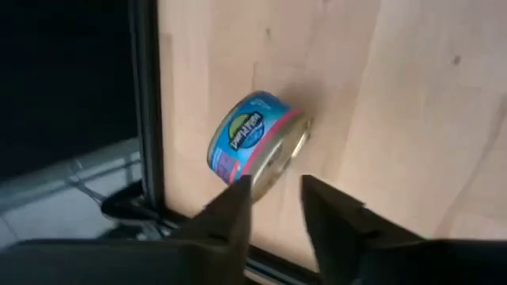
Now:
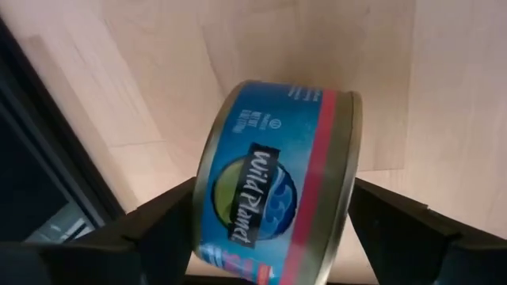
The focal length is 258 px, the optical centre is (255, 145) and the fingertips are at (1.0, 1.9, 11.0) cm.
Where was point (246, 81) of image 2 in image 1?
[264, 91]
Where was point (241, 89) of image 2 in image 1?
[260, 92]
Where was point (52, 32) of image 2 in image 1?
[178, 38]
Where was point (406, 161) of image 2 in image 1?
[339, 173]
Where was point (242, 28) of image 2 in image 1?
[274, 70]
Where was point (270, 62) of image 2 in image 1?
[281, 91]
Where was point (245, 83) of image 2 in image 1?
[263, 91]
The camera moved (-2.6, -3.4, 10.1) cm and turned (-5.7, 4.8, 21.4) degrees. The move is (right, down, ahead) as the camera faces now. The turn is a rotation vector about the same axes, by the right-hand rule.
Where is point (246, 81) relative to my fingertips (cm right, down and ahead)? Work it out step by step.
In image 1: (264, 91)
Lens distortion: small
With the camera's turn undone = (264, 91) rotated by (5.7, -4.8, -21.4) degrees = (217, 68)
Parallax in x = 217 - 246 = -29 px
Pixels from centre = 217 - 255 = -38 px
Depth = (focal length * move right - pixels from centre * move ahead) / parallax = (258 * (-2.6) - (-38) * 10.1) / (-29) = (-670.8 - (-383.8)) / (-29) = -287 / (-29) = 9.9 cm
Right of the camera = (x - centre x) * depth / focal length = (246 - 255) * 9.9 / 258 = -0.3 cm
Down from the camera = (y - centre y) * depth / focal length = (81 - 145) * 9.9 / 258 = -2.5 cm
Offset = (right, down, depth) - fingertips = (-0.3, -2.5, 9.9) - (1.0, 1.9, 11.0) = (-1.3, -4.4, -1.1) cm
Between the fingers? no
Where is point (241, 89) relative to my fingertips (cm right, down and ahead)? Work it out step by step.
In image 1: (260, 92)
Lens distortion: small
With the camera's turn undone = (260, 92) rotated by (5.7, -4.8, -21.4) degrees = (214, 71)
Parallax in x = 214 - 241 = -27 px
Pixels from centre = 214 - 255 = -41 px
Depth = (focal length * move right - pixels from centre * move ahead) / parallax = (258 * (-2.6) - (-41) * 10.1) / (-27) = (-670.8 - (-414.1)) / (-27) = -256.7 / (-27) = 9.5 cm
Right of the camera = (x - centre x) * depth / focal length = (241 - 255) * 9.5 / 258 = -0.5 cm
Down from the camera = (y - centre y) * depth / focal length = (89 - 145) * 9.5 / 258 = -2.1 cm
Offset = (right, down, depth) - fingertips = (-0.5, -2.1, 9.5) - (1.0, 1.9, 11.0) = (-1.5, -4.0, -1.5) cm
Between the fingers? no
